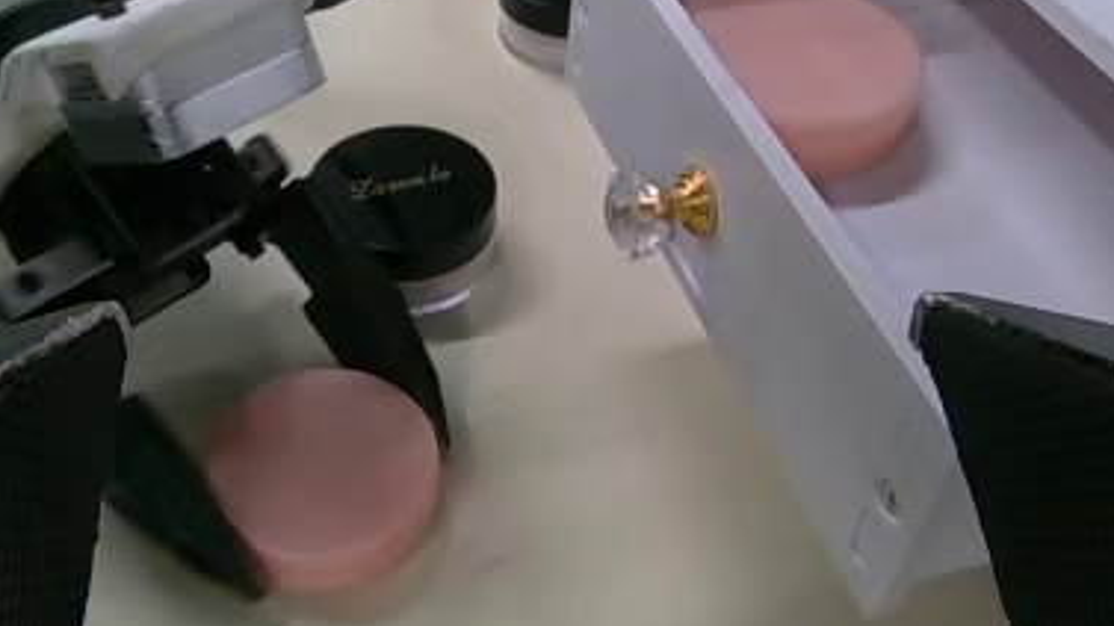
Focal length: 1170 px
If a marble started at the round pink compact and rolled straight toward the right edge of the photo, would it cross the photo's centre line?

Yes

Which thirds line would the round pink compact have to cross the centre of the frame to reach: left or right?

Right

